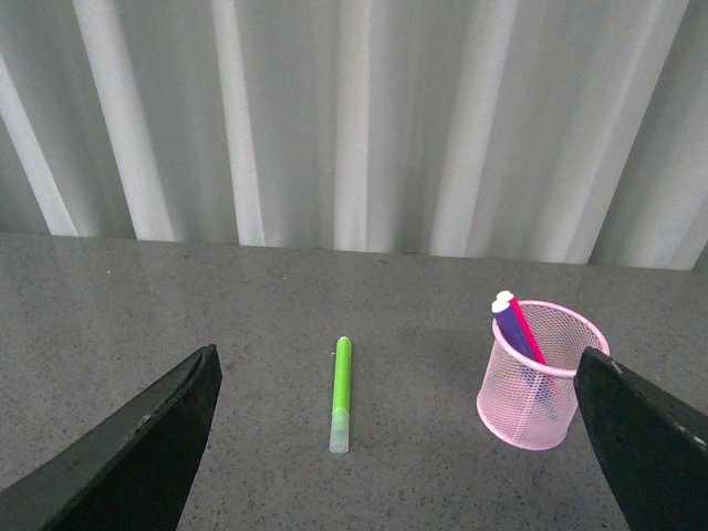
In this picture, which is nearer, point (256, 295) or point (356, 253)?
point (256, 295)

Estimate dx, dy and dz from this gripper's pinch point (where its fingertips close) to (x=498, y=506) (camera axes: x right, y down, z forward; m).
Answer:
(0.101, 0.156, 0.231)

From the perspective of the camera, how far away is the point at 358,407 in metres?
0.41

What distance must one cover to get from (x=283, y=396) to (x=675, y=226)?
23.07 inches

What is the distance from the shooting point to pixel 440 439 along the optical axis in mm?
382

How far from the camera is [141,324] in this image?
500 mm

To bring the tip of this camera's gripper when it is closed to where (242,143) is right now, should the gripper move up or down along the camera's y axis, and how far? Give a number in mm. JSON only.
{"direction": "up", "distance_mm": 188}

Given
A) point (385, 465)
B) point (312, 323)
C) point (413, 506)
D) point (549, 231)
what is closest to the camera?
point (413, 506)

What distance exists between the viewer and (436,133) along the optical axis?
0.60m

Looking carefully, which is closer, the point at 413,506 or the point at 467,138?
the point at 413,506

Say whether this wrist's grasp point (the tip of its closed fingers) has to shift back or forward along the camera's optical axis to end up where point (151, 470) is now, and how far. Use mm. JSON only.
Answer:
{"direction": "back", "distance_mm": 30}

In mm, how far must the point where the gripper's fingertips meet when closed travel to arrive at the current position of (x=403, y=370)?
363

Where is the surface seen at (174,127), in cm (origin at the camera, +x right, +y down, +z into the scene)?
(-24.7, -19.8, 60.1)

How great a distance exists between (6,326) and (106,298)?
10.3cm

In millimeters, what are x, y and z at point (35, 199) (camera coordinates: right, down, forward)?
(-480, -109, 658)

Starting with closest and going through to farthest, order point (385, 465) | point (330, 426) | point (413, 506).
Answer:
point (413, 506)
point (385, 465)
point (330, 426)

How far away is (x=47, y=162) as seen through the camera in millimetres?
588

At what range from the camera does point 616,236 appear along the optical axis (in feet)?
2.23

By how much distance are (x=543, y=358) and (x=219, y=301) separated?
0.37 metres

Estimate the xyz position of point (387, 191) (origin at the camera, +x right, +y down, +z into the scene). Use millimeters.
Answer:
(46, -112, 614)

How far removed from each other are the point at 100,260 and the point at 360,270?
368mm

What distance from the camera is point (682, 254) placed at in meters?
0.65

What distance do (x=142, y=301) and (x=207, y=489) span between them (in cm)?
28.4

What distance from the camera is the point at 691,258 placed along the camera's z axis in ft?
2.14

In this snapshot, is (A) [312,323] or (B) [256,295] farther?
(B) [256,295]

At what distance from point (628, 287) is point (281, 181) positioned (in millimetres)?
508

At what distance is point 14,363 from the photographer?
44.2cm
